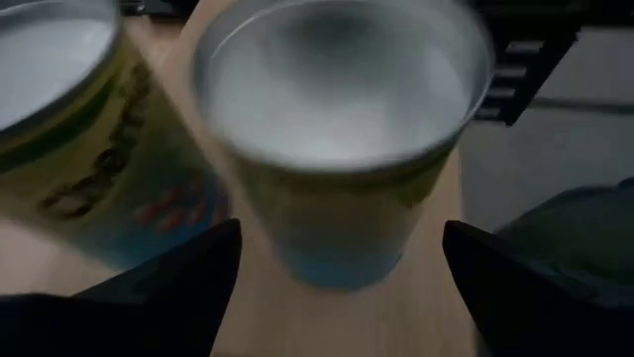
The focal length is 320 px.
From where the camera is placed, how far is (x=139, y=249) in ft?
0.40

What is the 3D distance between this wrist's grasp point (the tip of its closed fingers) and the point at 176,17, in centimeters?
53.0

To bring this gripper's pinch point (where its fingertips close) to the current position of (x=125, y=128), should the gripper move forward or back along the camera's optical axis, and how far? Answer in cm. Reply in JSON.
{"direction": "back", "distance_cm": 2.1}

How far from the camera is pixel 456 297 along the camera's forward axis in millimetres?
152

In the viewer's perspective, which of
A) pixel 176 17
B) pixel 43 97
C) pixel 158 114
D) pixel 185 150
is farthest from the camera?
pixel 176 17

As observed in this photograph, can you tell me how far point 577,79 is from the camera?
1373 millimetres

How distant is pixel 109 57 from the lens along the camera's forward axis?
7.9 centimetres

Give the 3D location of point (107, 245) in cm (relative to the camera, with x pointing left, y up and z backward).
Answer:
(7.3, -2.2, -11.0)

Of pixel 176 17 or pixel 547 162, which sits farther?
pixel 547 162

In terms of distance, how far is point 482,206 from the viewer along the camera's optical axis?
111.2 centimetres

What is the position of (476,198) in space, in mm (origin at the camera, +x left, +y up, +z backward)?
(-557, -60, -1130)

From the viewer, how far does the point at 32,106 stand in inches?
2.84

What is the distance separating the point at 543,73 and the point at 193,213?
0.57 meters

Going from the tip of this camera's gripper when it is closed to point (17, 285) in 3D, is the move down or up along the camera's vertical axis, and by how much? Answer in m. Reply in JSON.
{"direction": "down", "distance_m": 0.078}

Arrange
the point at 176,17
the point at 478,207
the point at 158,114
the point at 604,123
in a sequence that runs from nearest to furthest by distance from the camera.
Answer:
the point at 158,114
the point at 176,17
the point at 478,207
the point at 604,123

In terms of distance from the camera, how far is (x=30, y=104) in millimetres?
73

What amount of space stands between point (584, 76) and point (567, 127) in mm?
327

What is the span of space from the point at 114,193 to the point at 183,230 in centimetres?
4.2

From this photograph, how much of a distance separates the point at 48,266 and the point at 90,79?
1.084ft

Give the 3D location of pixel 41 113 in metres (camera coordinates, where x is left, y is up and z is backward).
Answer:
(0.061, 0.015, -0.070)

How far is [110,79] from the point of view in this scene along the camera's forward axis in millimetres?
80

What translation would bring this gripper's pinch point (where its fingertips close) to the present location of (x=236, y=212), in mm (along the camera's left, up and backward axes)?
(58, 1, -74)

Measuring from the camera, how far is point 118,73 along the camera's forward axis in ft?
0.27

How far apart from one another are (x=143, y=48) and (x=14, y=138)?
488 mm

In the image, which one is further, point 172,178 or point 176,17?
point 176,17

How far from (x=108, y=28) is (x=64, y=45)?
12 millimetres

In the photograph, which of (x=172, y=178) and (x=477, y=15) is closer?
(x=172, y=178)
